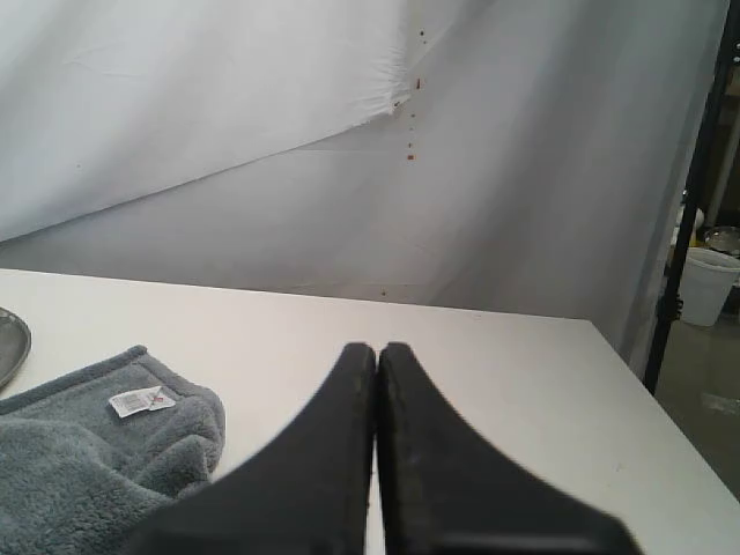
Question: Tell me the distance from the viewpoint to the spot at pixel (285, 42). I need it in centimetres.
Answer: Depth: 83.4 cm.

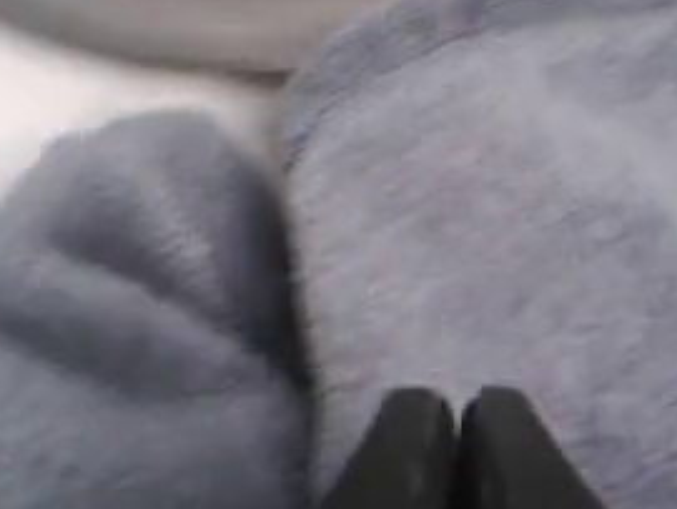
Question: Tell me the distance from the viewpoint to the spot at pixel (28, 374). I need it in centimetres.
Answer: Depth: 20.6 cm.

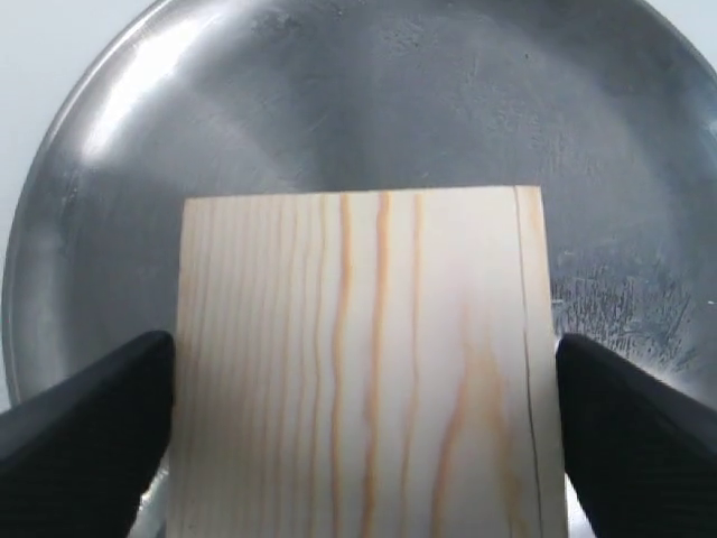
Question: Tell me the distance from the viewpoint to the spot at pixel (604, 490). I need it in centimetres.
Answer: Depth: 8.4 cm.

